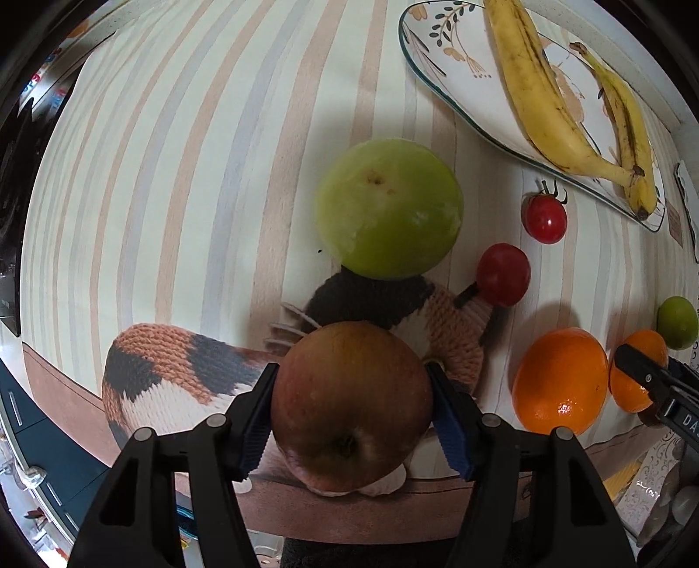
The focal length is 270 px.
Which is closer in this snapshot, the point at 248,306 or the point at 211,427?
the point at 211,427

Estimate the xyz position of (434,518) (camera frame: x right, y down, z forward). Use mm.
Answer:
(59, 158, 136)

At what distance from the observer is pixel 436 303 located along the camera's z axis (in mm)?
130

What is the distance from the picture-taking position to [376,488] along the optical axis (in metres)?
0.13

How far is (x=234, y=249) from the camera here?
127mm

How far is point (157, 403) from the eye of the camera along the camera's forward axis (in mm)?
131

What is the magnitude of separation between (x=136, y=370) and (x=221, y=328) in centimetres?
8.0

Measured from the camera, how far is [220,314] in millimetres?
129

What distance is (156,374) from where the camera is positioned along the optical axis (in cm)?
13.0

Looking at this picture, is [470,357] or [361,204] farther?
[470,357]

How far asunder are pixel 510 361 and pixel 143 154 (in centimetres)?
27.0

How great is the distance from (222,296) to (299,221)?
5.5cm

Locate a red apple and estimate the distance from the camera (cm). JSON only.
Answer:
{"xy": [352, 404], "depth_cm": 7.6}

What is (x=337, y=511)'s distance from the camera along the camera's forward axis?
13.4 cm

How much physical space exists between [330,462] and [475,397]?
0.305ft

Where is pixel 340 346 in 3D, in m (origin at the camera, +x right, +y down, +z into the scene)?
(-0.004, 0.016, 0.087)

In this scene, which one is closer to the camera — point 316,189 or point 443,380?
point 443,380

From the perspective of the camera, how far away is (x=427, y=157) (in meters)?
0.07
